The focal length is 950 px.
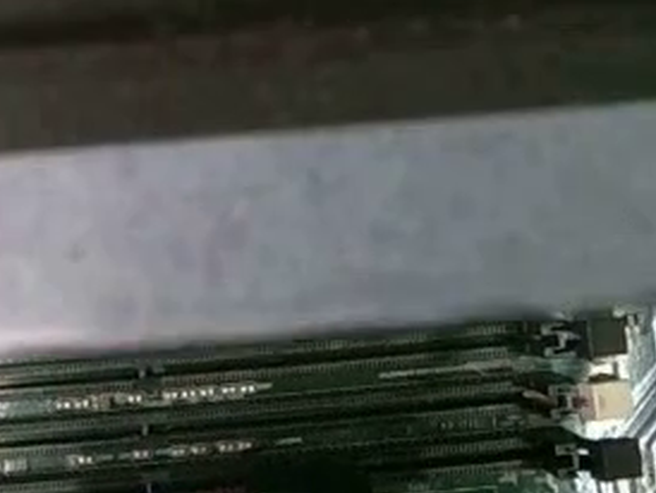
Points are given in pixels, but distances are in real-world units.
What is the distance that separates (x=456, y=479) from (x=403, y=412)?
0.016 meters

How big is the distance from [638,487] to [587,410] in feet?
0.094

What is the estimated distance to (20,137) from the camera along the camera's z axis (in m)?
0.030

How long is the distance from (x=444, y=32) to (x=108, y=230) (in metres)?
0.013

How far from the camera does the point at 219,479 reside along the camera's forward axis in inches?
7.04

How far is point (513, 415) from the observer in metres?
0.183

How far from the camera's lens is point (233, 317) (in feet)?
0.101

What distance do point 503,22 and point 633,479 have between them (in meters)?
0.172

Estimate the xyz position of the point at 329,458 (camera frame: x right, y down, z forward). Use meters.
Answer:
(0.000, 0.039, 0.181)

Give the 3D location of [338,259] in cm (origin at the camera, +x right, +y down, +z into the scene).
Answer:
(0.0, 0.0, 3.1)

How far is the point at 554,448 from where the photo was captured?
7.05 inches

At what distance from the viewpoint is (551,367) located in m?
0.180

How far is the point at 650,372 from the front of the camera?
18.9cm

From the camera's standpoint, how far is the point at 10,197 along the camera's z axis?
3.0 centimetres

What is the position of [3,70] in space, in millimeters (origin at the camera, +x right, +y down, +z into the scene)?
(-11, -6, 30)

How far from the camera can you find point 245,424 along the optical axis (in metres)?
0.179
